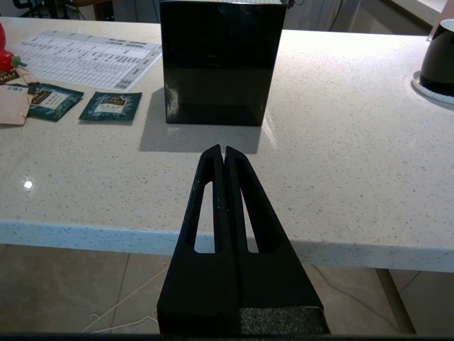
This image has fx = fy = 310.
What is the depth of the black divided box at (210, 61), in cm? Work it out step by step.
Actual size ≈ 13.4 cm
Edge pixels: (163, 61), (274, 61)
Size in pixels = 274 - 163 = 111 px
Distance = focal length · actual size / size in pixels = 310 · 13.4 / 111 = 37.4 cm
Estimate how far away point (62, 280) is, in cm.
121.3
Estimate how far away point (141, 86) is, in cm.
51.6
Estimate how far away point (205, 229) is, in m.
0.29
